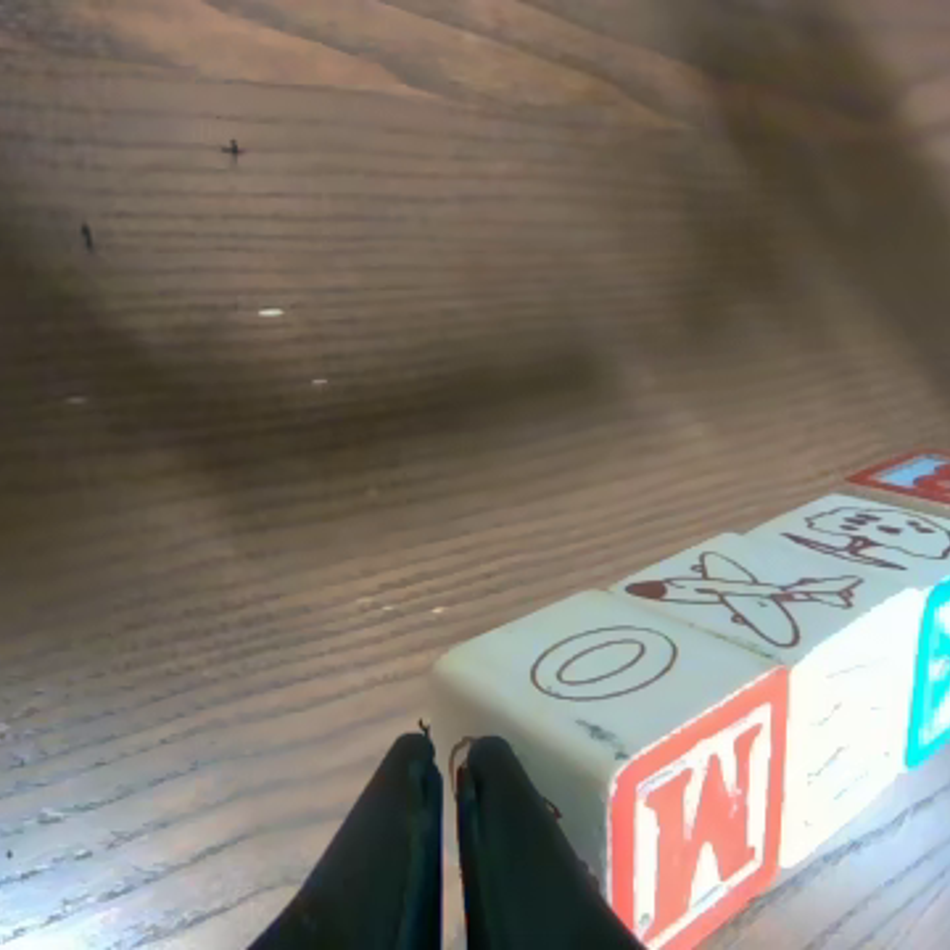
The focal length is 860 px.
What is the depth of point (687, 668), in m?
0.100
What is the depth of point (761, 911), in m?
0.254
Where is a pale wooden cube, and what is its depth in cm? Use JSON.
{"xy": [814, 610], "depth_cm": 11.2}
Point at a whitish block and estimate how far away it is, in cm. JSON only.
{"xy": [634, 708], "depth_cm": 9.3}
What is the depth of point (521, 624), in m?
0.111
